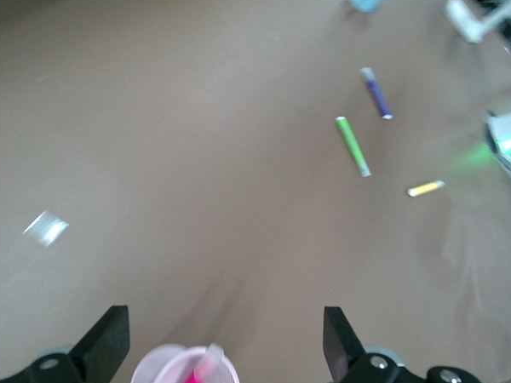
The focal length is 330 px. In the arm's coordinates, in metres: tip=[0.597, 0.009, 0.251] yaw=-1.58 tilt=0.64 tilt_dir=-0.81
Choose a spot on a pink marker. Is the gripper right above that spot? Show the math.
Pink marker: at (213, 357)
Spot straight below the gripper: (135, 309)
Gap right in the image ≈ 0.061 m
Gap up in the image ≈ -0.043 m
Image right, in the arm's axes = (cos(yaw), sin(yaw)) = (cos(-1.58), sin(-1.58)) = (-0.009, -1.000)
Image up, in the arm's axes = (-sin(yaw), cos(yaw)) = (1.000, -0.009)
Move = gap right × image right + gap up × image up = 0.061 × (-0.009, -1.000) + (-0.043) × (1.000, -0.009) = (-0.044, -0.061) m
Target = tip + move = (0.597, 0.009) + (-0.044, -0.061) = (0.553, -0.052) m
Distance to move = √((-0.044)² + (-0.061)²) = 0.075 m
Lined up (within 0.02 m)? 0.075 ≥ 0.02, so no
